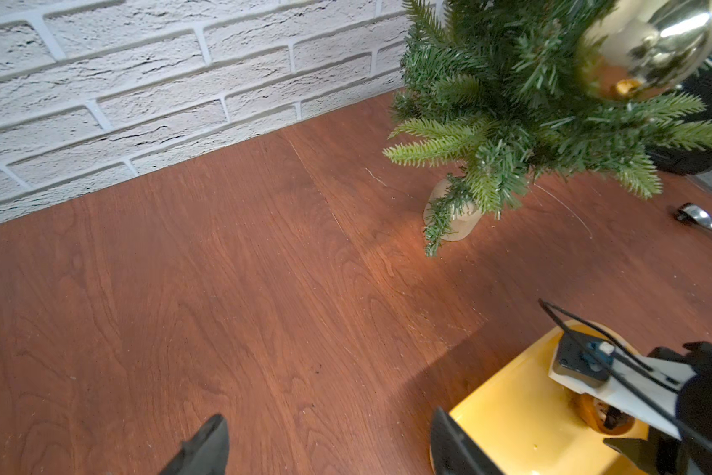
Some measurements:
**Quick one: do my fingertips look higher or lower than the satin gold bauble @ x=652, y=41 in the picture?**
lower

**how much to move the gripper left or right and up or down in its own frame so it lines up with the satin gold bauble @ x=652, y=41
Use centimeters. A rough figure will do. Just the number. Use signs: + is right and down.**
(16, -12)

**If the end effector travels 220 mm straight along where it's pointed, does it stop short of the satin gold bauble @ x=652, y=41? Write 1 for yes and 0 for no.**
0

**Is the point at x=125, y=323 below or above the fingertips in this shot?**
above

